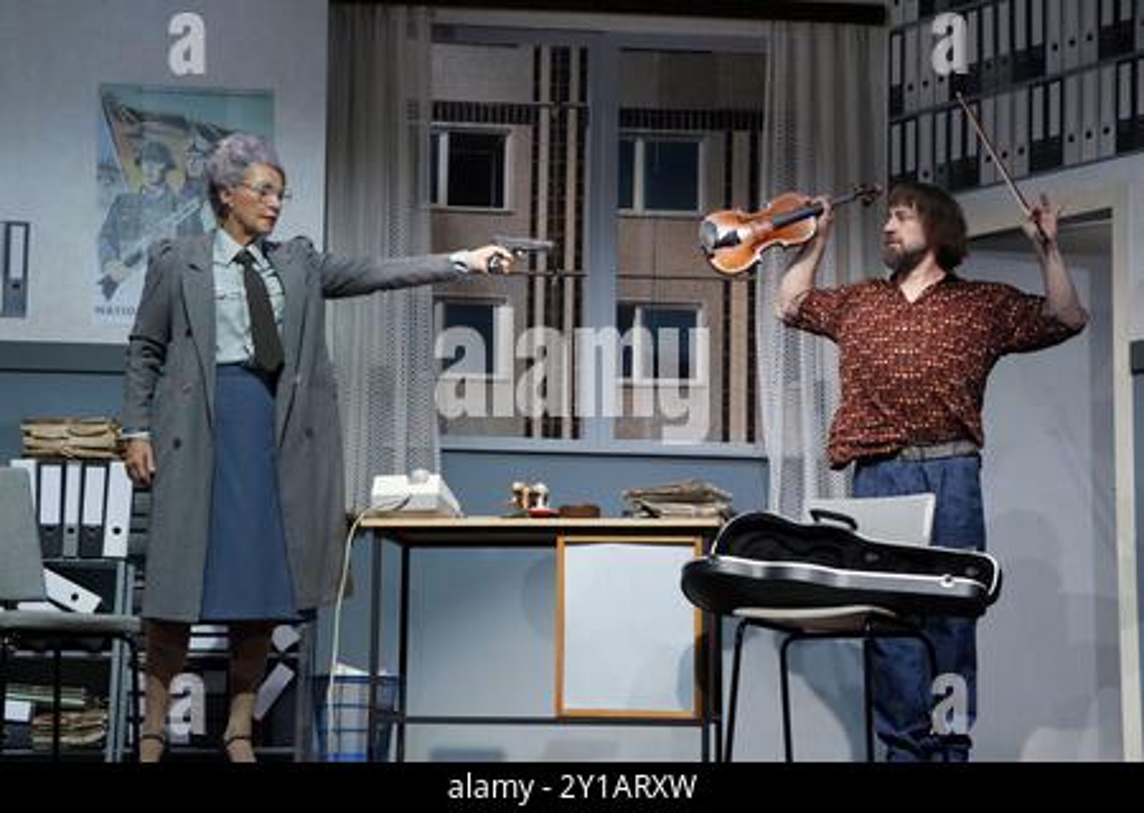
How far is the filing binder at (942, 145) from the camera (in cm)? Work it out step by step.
Edge pixels: (942, 112), (941, 185)
Physical size: about 24.1 cm
Size in pixels = sqrt((942 - 941)^2 + (185 - 112)^2) = 73 px
Focal length: about 2070 px
Distance from the camera = focal length * physical size / size in pixels = 2070 * 24.1 / 73 = 683.4 cm
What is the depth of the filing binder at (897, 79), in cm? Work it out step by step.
Edge pixels: (896, 30), (896, 117)
Physical size: about 29.1 cm
Size in pixels = 117 - 30 = 87 px
Distance from the camera = focal length * physical size / size in pixels = 2070 * 29.1 / 87 = 692.4 cm
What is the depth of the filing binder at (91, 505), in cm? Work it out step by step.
Edge pixels: (95, 464), (90, 557)
Physical size: about 27.9 cm
Size in pixels = sqrt((95 - 90)^2 + (557 - 464)^2) = 93 px
Distance from the camera = focal length * physical size / size in pixels = 2070 * 27.9 / 93 = 621.0 cm
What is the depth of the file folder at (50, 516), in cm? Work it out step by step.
Edge pixels: (50, 462), (47, 558)
Physical size: about 28.4 cm
Size in pixels = sqrt((50 - 47)^2 + (558 - 462)^2) = 96 px
Distance from the camera = focal length * physical size / size in pixels = 2070 * 28.4 / 96 = 612.4 cm
